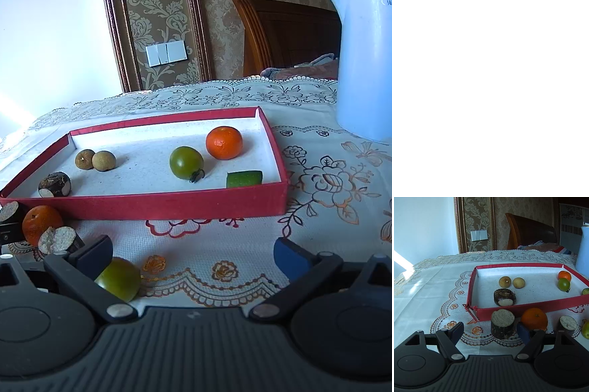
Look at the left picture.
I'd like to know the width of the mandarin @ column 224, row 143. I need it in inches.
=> 1.7 inches
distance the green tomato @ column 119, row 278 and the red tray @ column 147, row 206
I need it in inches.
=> 3.0 inches
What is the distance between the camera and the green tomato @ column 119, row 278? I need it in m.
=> 0.140 metres
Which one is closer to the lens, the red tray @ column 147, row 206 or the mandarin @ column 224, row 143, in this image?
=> the red tray
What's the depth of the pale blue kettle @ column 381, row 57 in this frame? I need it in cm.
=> 22.7 centimetres
